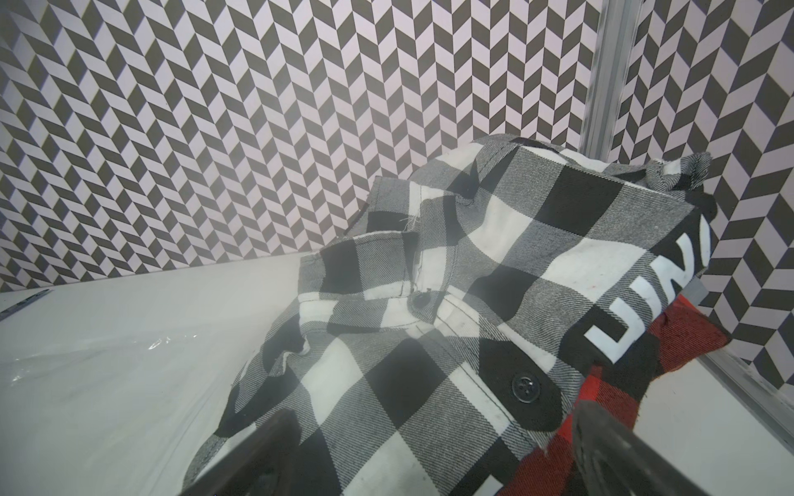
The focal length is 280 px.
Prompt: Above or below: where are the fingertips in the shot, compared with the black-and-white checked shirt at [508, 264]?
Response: In the shot, the fingertips are below the black-and-white checked shirt at [508, 264].

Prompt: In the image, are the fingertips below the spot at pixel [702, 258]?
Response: Yes.

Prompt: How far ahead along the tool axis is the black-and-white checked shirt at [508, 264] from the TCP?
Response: 11.0 cm or so.

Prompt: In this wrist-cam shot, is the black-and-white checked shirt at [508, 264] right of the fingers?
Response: Yes

